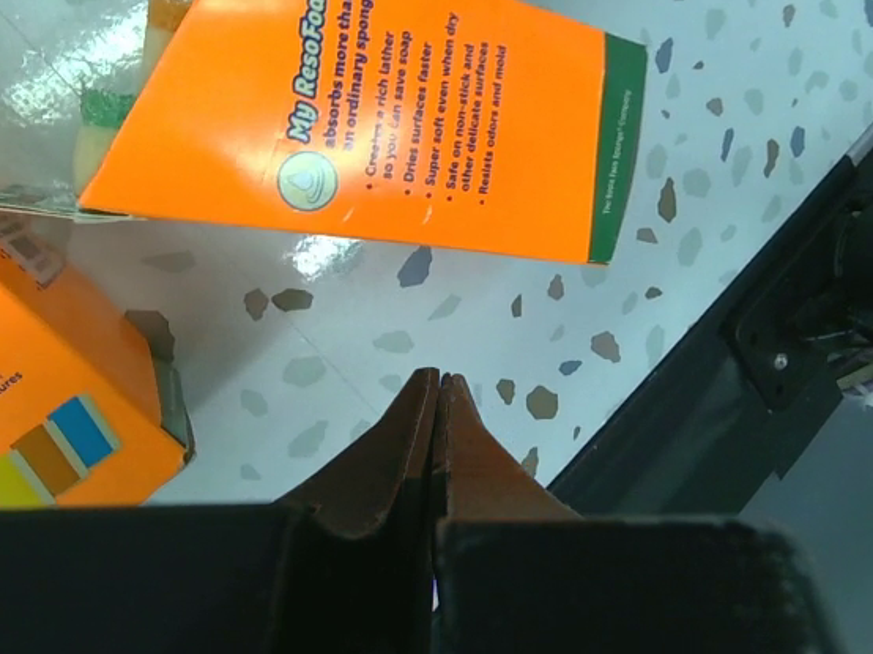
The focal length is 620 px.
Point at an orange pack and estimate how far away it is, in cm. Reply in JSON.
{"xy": [342, 89], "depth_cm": 14.3}
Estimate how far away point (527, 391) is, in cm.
26.9
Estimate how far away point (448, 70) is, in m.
0.153
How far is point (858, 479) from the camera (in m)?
0.399
